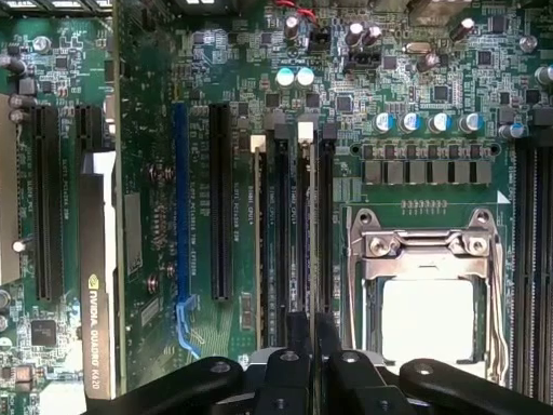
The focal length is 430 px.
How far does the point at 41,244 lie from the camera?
0.194 m

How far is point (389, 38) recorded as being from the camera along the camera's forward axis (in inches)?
7.73

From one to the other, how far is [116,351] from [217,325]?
7.6cm

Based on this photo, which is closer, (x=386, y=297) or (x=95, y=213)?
(x=95, y=213)

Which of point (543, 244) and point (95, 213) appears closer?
point (95, 213)

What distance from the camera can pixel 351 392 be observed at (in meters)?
0.091

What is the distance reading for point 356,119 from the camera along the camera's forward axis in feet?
0.652

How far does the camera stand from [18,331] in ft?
0.673

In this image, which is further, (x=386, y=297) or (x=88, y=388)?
(x=386, y=297)

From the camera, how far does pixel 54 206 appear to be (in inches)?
7.80

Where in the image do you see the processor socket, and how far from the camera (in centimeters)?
(426,304), 19.8 centimeters

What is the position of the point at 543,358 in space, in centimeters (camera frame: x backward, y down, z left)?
(-20.5, 7.3, -12.9)

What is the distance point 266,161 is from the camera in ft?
0.629

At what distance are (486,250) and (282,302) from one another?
98mm

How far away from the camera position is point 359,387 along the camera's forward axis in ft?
0.308

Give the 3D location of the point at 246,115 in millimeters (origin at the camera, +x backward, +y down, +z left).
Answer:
(-198, -43, 14)

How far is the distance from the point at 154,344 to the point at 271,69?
5.09 inches

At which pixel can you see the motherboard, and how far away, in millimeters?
(441, 49), 197 millimeters

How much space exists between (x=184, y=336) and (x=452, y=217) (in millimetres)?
136
